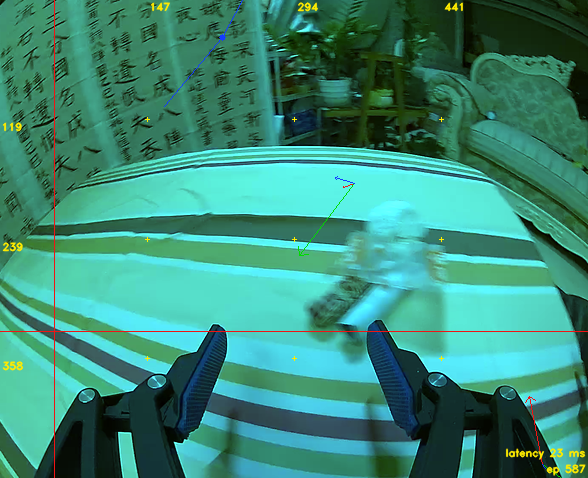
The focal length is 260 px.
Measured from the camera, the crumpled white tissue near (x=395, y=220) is 0.170 m away.
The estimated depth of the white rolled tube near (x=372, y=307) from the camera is 0.140 m.
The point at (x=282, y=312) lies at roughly 0.160 m from the camera.
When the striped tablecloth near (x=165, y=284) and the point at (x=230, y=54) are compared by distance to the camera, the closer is the striped tablecloth near (x=165, y=284).
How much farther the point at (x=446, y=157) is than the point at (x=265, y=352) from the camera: 1.186 m.
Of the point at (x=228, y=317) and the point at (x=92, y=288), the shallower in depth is the point at (x=228, y=317).
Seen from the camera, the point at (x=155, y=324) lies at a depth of 0.156 m.
